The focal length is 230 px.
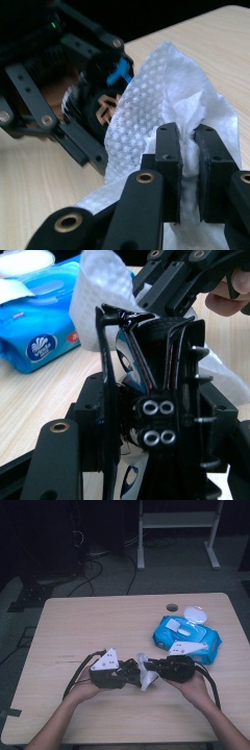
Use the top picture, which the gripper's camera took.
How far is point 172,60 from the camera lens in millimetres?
114

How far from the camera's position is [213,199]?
2.80 inches

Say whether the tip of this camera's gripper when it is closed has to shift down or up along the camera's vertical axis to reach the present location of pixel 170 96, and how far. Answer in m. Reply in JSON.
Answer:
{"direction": "up", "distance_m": 0.021}

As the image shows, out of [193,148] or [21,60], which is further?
[21,60]

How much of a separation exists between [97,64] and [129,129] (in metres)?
0.058

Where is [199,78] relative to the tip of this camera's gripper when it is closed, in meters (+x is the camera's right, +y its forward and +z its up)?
(0.013, 0.007, 0.031)

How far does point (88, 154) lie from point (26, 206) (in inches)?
6.40

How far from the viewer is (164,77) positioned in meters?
0.115

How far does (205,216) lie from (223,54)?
36.4cm

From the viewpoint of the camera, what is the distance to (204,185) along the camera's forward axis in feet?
0.244

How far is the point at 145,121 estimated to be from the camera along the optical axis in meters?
0.116

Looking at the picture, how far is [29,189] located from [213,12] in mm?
556

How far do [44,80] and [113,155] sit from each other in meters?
0.101

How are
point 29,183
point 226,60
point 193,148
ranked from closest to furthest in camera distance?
point 193,148 → point 29,183 → point 226,60

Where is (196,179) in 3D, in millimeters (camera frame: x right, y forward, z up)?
(27, 84, -21)

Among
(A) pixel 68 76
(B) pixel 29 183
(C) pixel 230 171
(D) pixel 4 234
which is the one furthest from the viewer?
(B) pixel 29 183

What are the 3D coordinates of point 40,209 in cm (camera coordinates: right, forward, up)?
(-8.3, 24.1, -8.4)

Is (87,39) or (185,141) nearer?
(185,141)

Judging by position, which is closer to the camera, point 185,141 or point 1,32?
point 185,141

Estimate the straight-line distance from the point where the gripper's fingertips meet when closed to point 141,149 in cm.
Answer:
2.0

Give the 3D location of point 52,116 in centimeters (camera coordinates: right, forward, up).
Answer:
(-3.9, 13.2, 0.5)

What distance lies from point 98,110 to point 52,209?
0.140m

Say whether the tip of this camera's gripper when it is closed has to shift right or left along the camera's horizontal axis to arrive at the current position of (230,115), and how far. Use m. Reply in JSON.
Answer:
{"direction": "right", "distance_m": 0.031}

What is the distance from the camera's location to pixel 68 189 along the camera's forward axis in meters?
0.248

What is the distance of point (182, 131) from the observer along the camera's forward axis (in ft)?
0.317

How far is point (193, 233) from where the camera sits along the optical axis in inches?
3.23

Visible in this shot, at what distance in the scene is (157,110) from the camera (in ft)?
0.382
